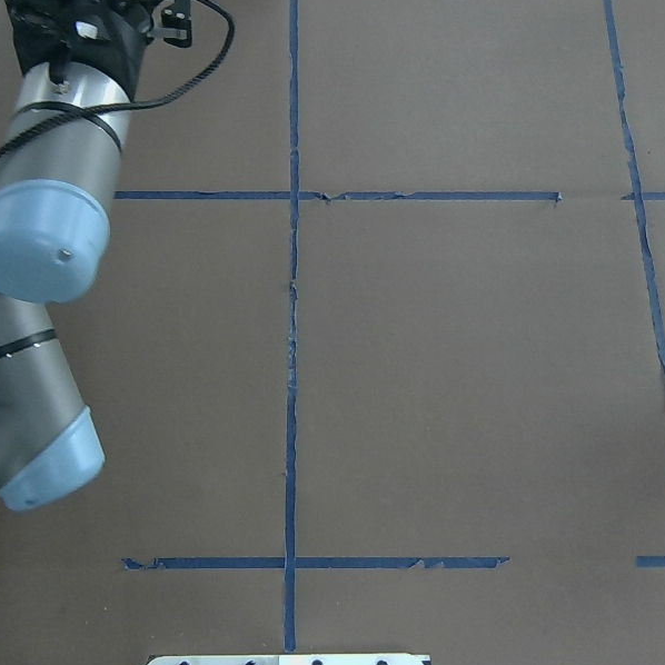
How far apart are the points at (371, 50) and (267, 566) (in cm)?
61.9
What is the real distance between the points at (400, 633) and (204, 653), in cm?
18.5
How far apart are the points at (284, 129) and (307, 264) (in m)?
0.178
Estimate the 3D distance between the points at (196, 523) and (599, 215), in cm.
56.0
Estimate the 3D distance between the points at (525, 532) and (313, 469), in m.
0.218
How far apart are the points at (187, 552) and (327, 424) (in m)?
0.186
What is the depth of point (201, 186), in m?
0.900
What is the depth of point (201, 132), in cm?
92.6
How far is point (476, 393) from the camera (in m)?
0.819
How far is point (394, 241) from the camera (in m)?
0.878
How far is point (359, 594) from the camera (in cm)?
74.3
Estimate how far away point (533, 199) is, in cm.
89.8
